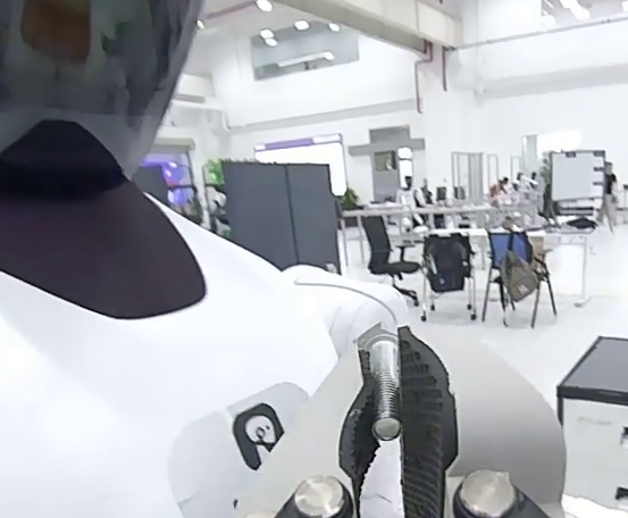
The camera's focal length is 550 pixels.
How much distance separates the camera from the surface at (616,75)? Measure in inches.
That's 267.5 in.
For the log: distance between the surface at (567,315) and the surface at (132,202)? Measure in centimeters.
My estimate is 442.4 cm.
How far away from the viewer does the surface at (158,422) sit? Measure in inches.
The camera is 10.2 in from the surface at (158,422).
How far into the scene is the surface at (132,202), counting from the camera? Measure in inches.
That's 13.4 in.
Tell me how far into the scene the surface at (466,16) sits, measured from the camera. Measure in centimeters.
Approximately 762.6 cm.
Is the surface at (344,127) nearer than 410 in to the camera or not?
Yes.
